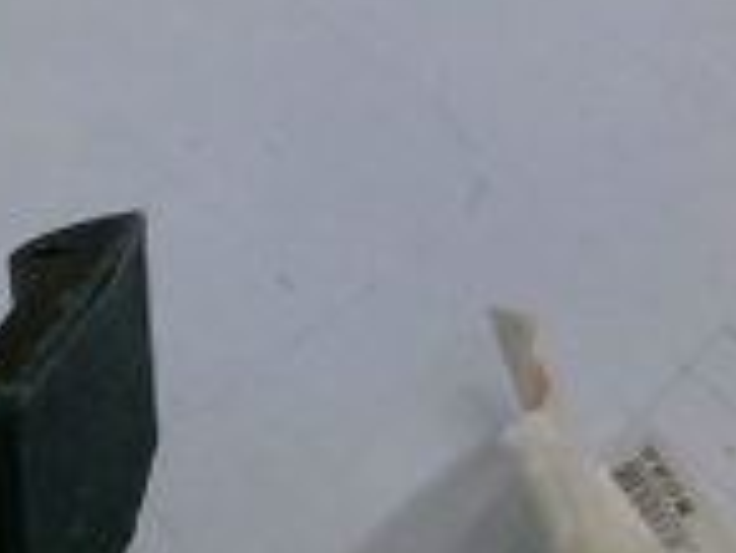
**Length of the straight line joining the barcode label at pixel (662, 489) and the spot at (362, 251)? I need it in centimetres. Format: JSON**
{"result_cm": 8.1}

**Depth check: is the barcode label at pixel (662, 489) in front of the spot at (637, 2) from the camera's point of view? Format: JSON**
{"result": true}

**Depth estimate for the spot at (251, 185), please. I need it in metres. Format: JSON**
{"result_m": 0.252}

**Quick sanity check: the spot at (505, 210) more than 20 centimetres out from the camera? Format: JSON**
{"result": true}

